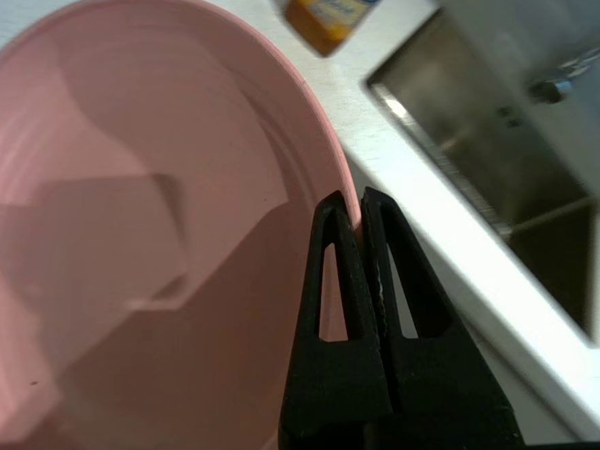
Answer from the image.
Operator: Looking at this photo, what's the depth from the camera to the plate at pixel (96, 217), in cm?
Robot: It's roughly 20.5 centimetres from the lens.
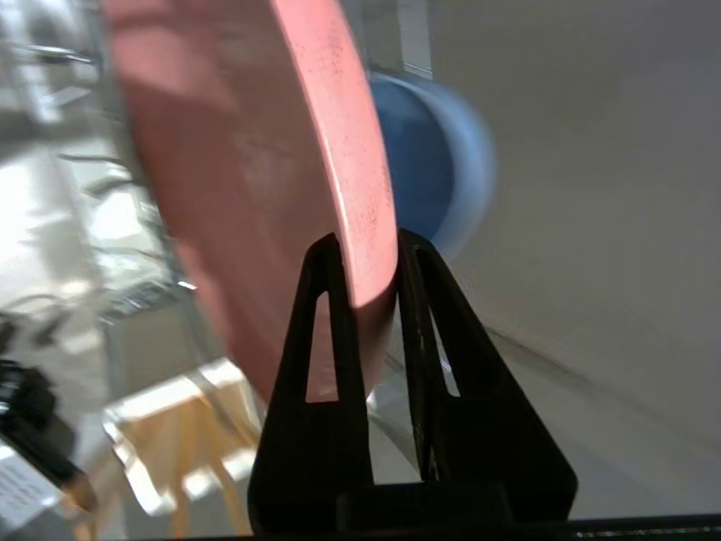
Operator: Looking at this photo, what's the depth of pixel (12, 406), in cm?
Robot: It's roughly 57.4 centimetres from the lens.
